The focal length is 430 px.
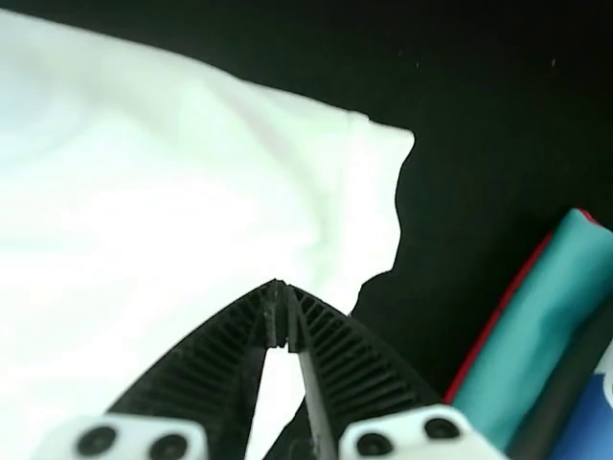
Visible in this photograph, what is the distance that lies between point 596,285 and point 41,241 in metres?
0.227

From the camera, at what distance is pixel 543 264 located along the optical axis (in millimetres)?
190

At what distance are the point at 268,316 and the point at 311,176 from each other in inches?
3.21

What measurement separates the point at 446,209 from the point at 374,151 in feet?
0.139

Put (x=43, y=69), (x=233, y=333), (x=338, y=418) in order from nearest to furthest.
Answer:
1. (x=338, y=418)
2. (x=233, y=333)
3. (x=43, y=69)

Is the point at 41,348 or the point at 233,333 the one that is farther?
the point at 41,348

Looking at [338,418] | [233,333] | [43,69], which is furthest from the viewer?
[43,69]

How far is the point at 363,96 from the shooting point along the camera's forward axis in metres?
0.183

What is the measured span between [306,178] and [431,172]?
0.182 feet

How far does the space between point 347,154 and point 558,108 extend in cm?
9.8

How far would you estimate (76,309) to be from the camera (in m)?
0.182

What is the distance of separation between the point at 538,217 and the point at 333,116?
0.106 metres

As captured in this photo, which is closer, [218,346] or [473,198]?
[218,346]

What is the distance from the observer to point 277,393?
0.198m

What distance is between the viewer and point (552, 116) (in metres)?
0.195

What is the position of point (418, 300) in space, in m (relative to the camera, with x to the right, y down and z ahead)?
(0.053, 0.034, 0.200)

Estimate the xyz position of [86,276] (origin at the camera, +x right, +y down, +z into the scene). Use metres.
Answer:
(-0.089, 0.021, 0.181)

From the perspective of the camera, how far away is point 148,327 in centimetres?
18.7

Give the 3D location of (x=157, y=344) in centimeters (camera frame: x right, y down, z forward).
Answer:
(-6.3, 5.1, 18.9)

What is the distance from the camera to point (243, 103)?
0.580 feet

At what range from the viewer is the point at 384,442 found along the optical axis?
0.246 ft

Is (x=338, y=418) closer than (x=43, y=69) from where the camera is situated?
Yes

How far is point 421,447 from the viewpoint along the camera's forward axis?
73 millimetres
